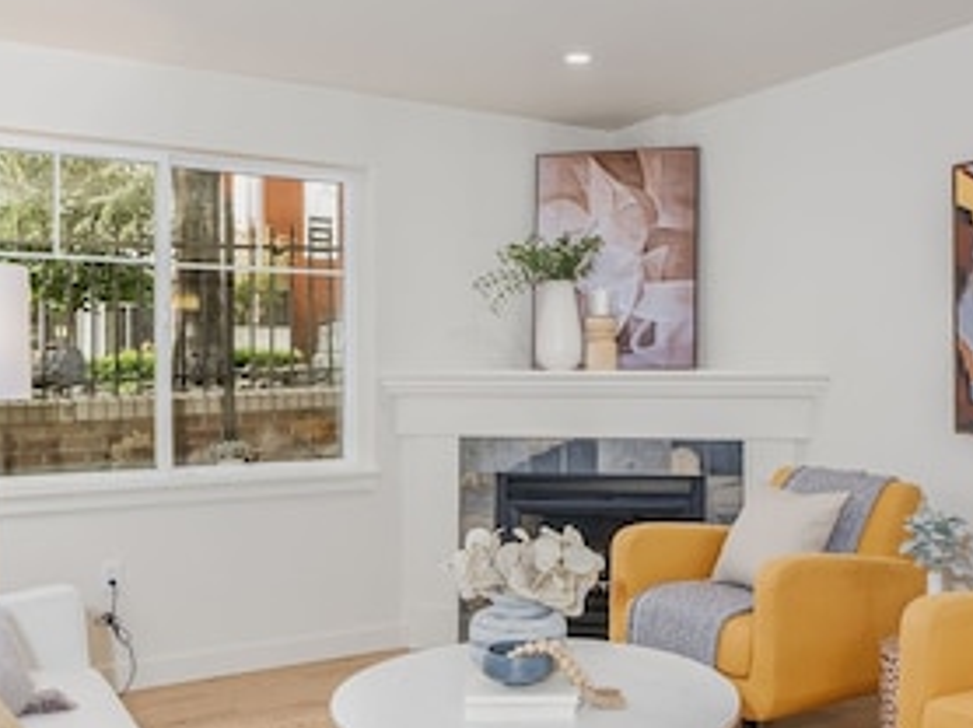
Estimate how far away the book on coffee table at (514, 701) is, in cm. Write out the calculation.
Edges: (462, 700), (580, 697)
Physical span ≈ 24.7 cm
Apparent span = √((580 − 462)² + (700 − 697)²) = 118 px
Focal length ≈ 1050 px
Depth = focal length × physical span ÷ apparent span = 1050 × 24.7 ÷ 118 = 219.8 cm
